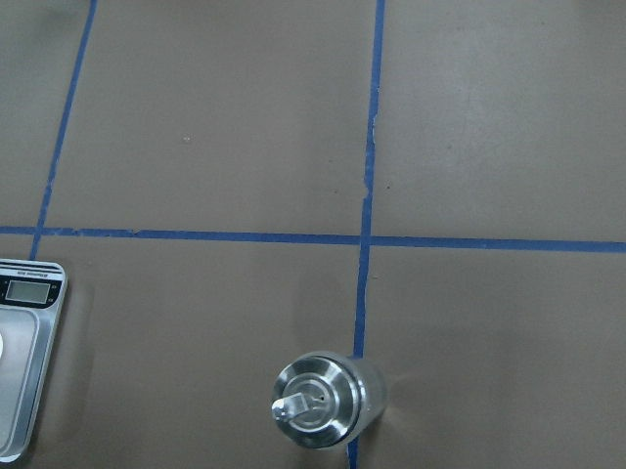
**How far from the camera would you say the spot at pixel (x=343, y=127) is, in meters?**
Around 0.49 m

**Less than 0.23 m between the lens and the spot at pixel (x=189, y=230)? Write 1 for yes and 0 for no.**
0

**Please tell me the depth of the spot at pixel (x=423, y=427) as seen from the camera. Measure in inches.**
Around 16 in

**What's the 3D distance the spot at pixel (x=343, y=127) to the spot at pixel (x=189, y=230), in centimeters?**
Around 20 cm

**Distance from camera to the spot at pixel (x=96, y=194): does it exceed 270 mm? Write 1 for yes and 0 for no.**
1

